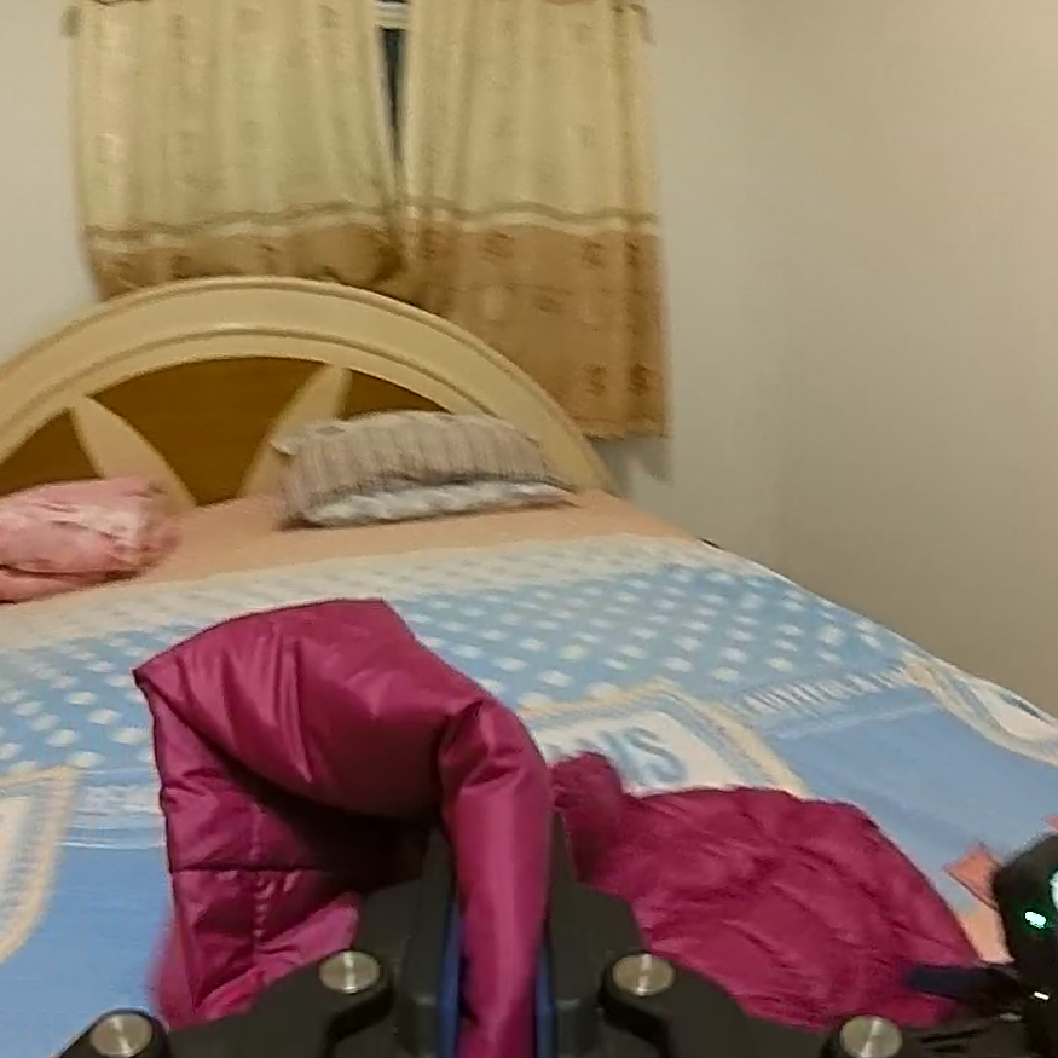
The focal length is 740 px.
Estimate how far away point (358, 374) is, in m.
1.601
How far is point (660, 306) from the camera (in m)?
1.765
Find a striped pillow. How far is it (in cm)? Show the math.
Pixel: (379, 451)
Edge pixels: (284, 473), (539, 449)
Size in pixels = sqrt((539 - 284)**2 + (473 - 449)**2) = 256 px
Real size ~ 54.2 cm
Depth = focal length * real size / size in pixels = 740 * 54.2 / 256 = 156.7 cm
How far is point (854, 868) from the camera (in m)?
0.417
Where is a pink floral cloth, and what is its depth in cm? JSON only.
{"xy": [48, 539], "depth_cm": 103.6}
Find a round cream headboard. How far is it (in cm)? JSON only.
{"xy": [109, 397], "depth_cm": 143.1}
